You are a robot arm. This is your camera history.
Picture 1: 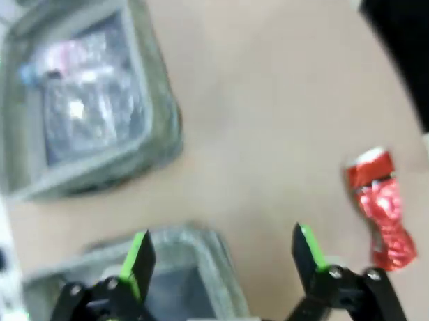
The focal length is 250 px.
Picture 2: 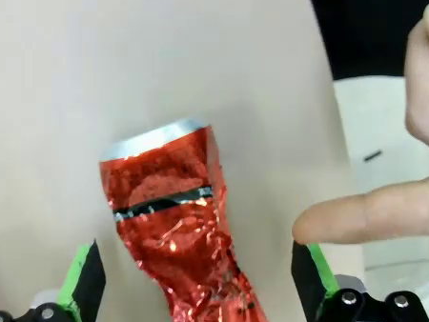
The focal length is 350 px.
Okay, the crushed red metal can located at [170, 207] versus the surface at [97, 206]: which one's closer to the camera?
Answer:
the crushed red metal can located at [170, 207]
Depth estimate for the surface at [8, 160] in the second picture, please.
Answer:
about 160 mm
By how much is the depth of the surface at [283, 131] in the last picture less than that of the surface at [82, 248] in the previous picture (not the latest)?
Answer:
86 mm
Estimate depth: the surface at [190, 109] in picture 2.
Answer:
about 179 mm
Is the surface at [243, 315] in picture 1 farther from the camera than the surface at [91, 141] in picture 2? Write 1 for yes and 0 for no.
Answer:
1
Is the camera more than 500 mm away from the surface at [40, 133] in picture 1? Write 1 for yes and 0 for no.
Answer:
0
